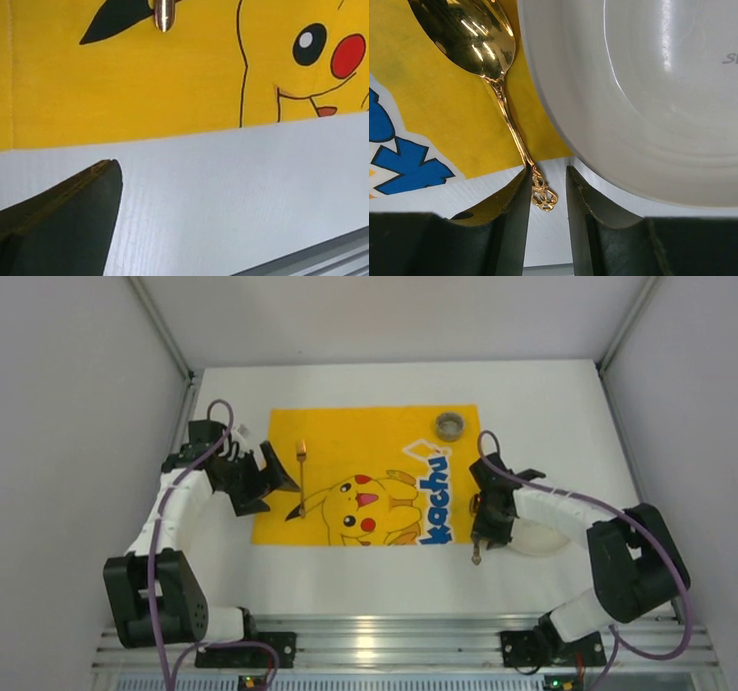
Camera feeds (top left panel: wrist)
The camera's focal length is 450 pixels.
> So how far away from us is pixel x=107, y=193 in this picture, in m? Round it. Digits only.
0.14
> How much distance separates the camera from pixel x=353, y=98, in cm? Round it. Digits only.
34
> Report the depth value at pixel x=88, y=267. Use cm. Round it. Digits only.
13
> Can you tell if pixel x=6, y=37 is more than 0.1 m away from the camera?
Yes.
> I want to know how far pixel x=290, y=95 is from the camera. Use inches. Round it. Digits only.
12
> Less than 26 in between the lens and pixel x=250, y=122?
Yes.
